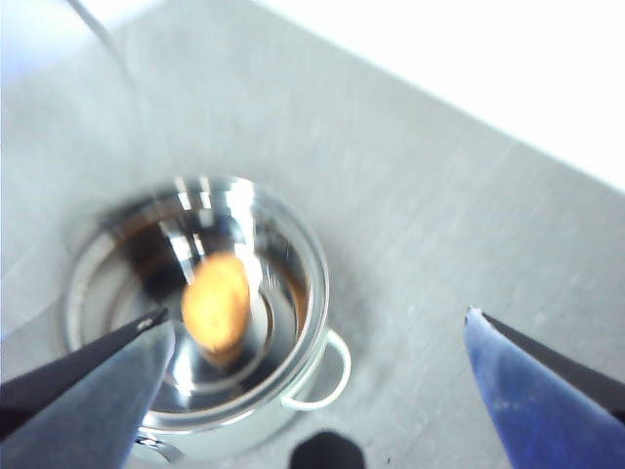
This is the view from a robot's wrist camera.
The orange-brown potato is at a depth of 41.6 cm.
The off-center distance of the orange-brown potato from the gripper centerline is 9.8 cm to the left.
The left/right displacement of the pot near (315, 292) relative to the tool tip is 0.3 cm to the left.
In the gripper's forward direction, the gap from the tips to the pot measures 23.2 cm.
